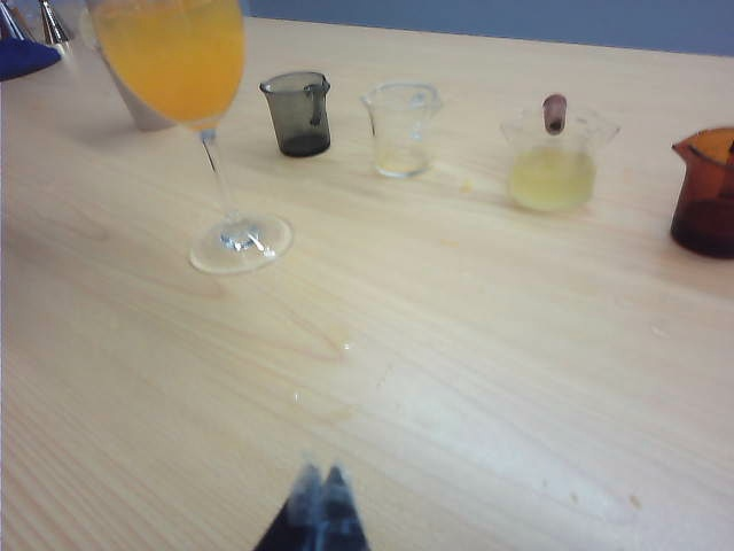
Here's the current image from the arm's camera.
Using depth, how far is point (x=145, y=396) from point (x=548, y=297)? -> Around 230 millimetres, point to point.
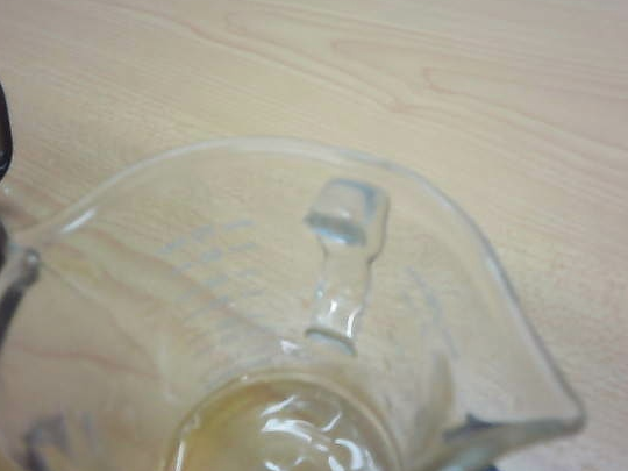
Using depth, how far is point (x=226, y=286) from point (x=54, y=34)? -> Around 194 millimetres, point to point.
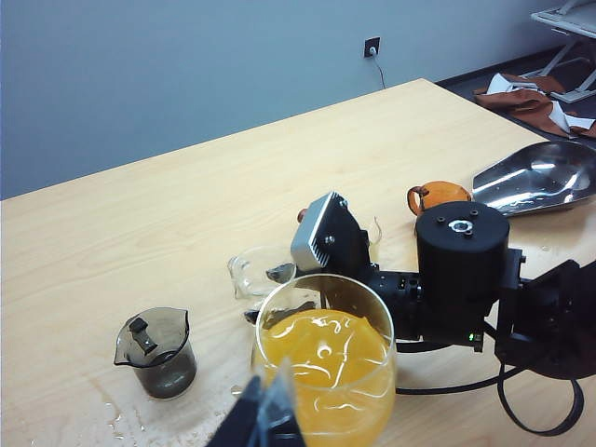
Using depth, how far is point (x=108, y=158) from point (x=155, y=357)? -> Around 1532 millimetres, point to point.
